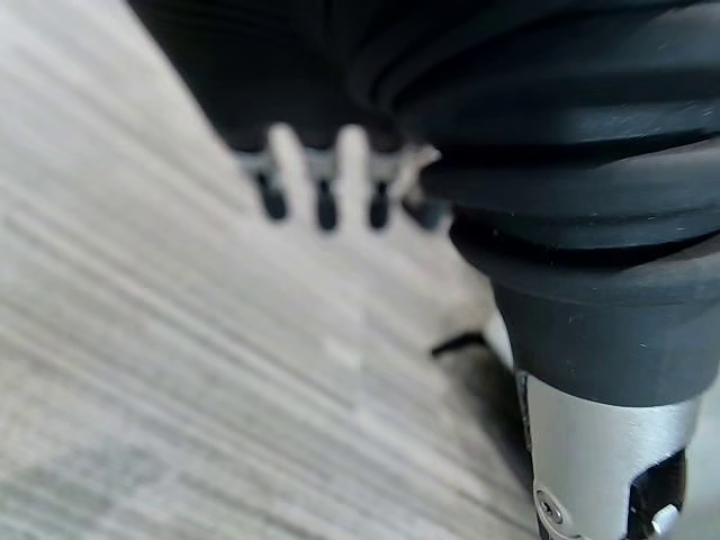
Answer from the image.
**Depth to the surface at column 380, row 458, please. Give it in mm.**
Approx. 361 millimeters.

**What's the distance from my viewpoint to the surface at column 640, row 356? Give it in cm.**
Approx. 8.2 centimeters.

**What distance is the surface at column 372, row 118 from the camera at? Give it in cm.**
Approx. 10.6 centimeters.

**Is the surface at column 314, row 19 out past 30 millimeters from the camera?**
Yep.

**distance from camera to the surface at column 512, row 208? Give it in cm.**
Approx. 6.7 centimeters.

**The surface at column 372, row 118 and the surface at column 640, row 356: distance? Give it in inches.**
Approx. 3.7 inches.

